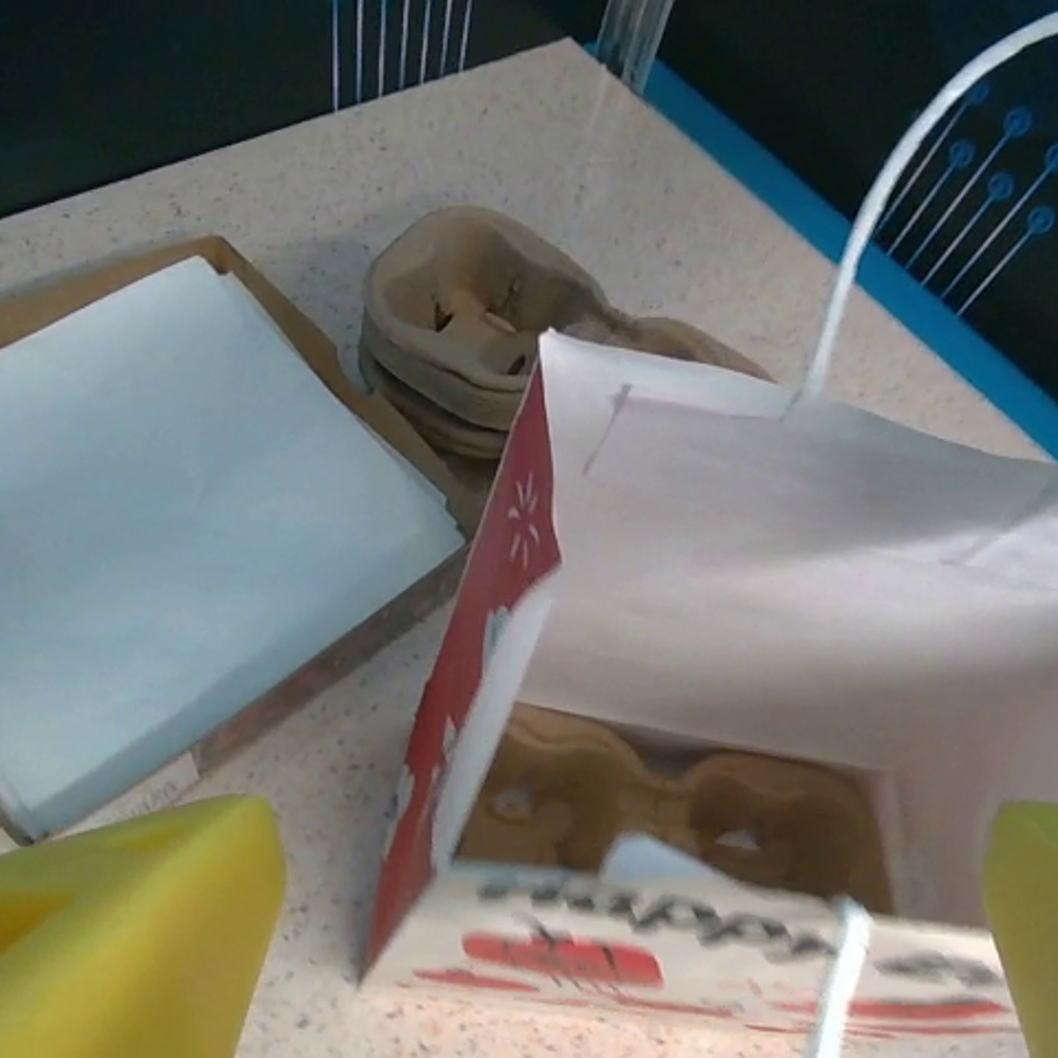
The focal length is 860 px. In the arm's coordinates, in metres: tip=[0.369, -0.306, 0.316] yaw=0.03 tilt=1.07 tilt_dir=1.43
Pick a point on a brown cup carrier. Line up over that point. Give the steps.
Brown cup carrier: at (684, 805)
Spot straight below the gripper: (516, 927)
Gap right in the picture ≈ 0.102 m
Gap up in the picture ≈ 0.078 m
Picture right, in the arm's axes = (cos(yaw), sin(yaw)) = (cos(0.03), sin(0.03)) = (1.000, 0.030)
Picture up, in the arm's axes = (-sin(yaw), cos(yaw)) = (-0.030, 1.000)
Move = gap right · picture right + gap up · picture up = 0.102 · (1.000, 0.030) + 0.078 · (-0.030, 1.000) = (0.100, 0.081) m
New position = tip + move = (0.369, -0.306) + (0.100, 0.081) = (0.469, -0.225) m
Length of the move = √(0.100² + 0.081²) = 0.129 m
Lined up before the move (within 0.02 m)? 0.129 ≥ 0.02, so no
